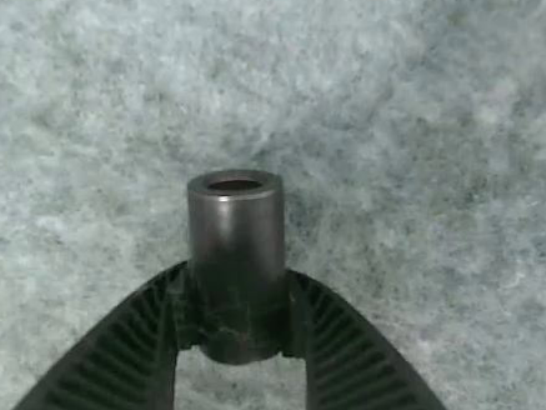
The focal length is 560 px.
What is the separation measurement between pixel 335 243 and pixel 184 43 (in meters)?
0.06

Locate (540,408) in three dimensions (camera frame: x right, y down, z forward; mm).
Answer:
(66, 50, 140)

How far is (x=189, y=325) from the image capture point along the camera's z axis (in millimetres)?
113

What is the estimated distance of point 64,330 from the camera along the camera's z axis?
129 mm

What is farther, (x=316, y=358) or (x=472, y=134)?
(x=472, y=134)

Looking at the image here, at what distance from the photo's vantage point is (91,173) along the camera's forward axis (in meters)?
0.12

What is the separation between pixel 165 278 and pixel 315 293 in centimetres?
3.1

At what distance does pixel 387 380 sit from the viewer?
3.55 inches

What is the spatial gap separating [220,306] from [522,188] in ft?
0.24

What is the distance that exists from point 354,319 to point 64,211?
6.6 centimetres

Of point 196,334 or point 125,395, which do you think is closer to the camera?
point 125,395

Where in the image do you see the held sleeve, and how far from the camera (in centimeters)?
(236, 254), 10.5 centimeters

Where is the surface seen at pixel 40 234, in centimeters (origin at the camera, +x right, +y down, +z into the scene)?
(-5.1, 0.6, 12.4)

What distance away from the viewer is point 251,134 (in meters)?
0.12

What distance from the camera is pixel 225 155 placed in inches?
4.82

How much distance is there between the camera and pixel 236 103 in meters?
0.12

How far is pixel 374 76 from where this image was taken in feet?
0.40
